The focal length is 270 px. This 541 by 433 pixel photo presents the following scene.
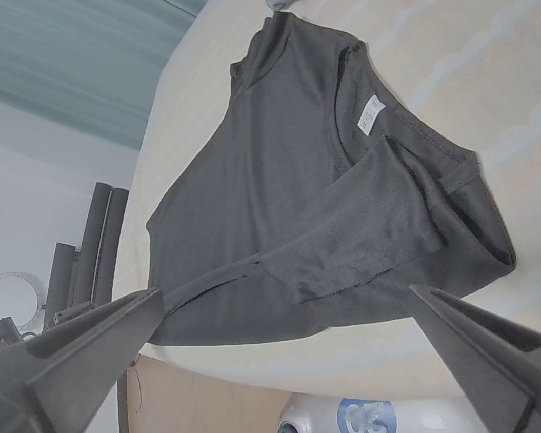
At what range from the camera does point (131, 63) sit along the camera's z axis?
5.281ft

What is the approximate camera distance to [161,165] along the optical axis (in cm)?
72.5

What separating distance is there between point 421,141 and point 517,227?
0.280 ft

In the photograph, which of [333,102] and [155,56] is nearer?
[333,102]

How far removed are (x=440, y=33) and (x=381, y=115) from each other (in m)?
0.089

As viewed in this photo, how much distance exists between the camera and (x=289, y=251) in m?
0.254

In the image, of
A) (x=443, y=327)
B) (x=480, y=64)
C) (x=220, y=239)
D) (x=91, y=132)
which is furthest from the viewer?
(x=91, y=132)

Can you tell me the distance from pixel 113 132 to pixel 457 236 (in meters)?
2.824

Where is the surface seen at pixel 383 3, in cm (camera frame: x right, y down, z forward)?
(12.0, -21.6, 20.5)

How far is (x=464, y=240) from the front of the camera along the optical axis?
0.136m

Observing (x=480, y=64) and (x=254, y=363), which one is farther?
(x=254, y=363)

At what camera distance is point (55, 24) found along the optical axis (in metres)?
1.182

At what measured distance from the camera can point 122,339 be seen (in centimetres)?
7.6

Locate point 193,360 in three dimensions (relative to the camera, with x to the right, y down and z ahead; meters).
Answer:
(-0.116, 0.223, 0.386)

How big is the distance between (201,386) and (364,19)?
1.475m

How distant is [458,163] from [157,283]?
55.6 centimetres

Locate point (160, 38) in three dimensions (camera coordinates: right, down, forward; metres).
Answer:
(-0.767, -1.163, 1.450)

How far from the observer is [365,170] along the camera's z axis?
19.9 centimetres

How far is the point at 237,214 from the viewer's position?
1.119 feet

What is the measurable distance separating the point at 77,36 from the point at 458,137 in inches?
86.57

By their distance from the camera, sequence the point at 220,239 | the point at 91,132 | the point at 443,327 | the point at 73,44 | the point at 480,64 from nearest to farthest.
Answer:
1. the point at 443,327
2. the point at 480,64
3. the point at 220,239
4. the point at 73,44
5. the point at 91,132

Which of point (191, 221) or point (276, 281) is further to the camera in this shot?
point (191, 221)

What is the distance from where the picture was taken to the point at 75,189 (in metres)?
2.138
